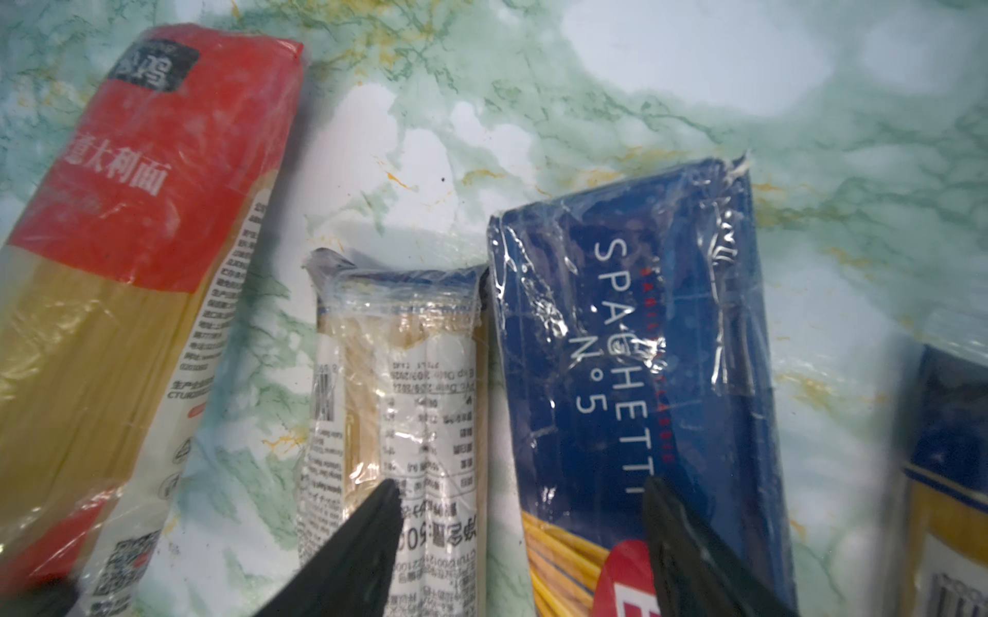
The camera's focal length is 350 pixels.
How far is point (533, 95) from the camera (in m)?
0.131
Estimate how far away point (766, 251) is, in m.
0.113
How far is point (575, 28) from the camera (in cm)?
12.6
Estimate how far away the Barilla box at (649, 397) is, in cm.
9.4
